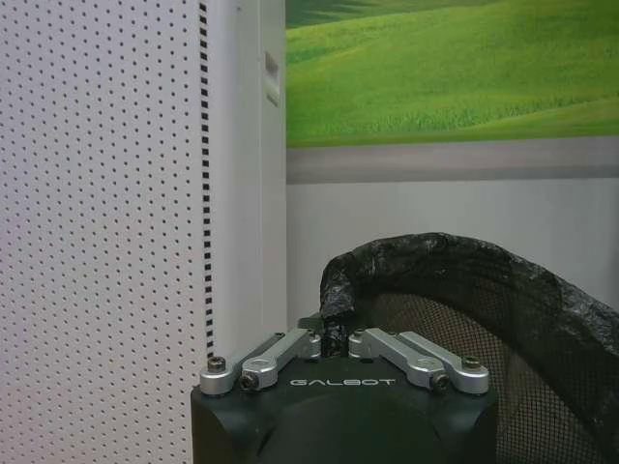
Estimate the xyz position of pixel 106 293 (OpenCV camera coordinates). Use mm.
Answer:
(-259, 72, 483)

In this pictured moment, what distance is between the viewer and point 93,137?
470 millimetres

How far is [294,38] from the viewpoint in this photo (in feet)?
2.880

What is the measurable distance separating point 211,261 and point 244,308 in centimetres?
8.5

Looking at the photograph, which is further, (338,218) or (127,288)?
(338,218)

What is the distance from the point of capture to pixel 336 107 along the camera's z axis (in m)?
0.872

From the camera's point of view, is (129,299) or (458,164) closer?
(129,299)

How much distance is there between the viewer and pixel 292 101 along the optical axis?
0.890 metres

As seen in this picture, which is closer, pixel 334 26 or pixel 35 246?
pixel 35 246

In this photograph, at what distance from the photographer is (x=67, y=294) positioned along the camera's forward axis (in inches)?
19.52

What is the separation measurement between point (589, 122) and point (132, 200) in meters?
0.861

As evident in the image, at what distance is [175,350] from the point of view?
0.471 m

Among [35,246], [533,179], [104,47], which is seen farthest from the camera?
[533,179]

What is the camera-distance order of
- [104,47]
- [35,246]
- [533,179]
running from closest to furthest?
[104,47]
[35,246]
[533,179]

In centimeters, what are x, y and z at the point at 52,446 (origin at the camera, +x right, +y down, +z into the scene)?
(-35.4, 28.9, 52.2)

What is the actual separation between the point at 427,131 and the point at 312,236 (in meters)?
0.350

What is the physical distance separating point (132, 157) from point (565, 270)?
2.769 feet

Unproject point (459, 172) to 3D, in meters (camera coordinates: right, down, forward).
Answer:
(0.327, -0.140, 0.828)

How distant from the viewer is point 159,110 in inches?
17.71

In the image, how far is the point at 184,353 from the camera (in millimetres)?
468

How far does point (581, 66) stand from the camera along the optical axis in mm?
762

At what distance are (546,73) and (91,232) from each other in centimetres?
88.3

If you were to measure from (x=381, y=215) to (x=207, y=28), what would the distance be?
550mm
